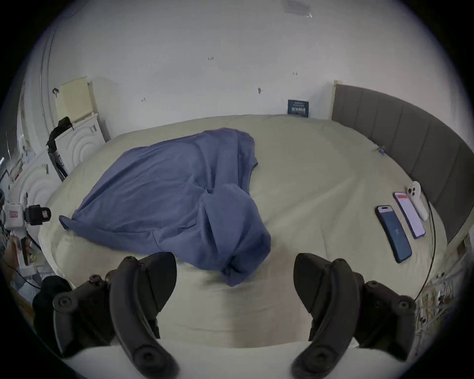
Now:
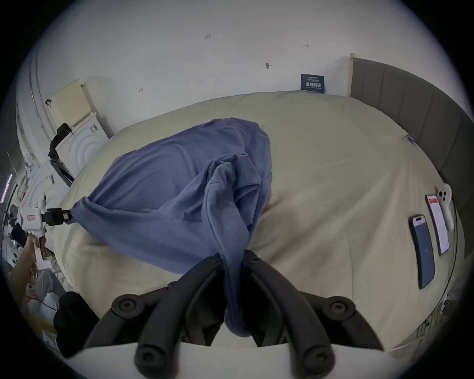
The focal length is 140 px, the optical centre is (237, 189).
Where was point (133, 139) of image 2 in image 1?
[132, 144]
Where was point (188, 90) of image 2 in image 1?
[187, 106]
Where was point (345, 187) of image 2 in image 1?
[314, 184]
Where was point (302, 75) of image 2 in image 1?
[289, 101]
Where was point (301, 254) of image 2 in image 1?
[279, 226]
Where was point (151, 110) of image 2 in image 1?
[149, 120]
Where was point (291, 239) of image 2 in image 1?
[271, 216]
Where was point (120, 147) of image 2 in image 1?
[119, 150]
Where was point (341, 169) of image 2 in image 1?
[312, 172]
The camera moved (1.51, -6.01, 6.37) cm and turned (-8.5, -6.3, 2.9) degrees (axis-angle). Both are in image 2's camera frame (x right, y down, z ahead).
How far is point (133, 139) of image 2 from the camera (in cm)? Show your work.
In image 1: (132, 144)
Lens distortion: too large to triangulate
Estimated depth ≈ 61.3 cm
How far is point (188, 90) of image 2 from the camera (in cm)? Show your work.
In image 1: (187, 106)
Lens distortion: too large to triangulate
Estimated depth ≈ 80.1 cm
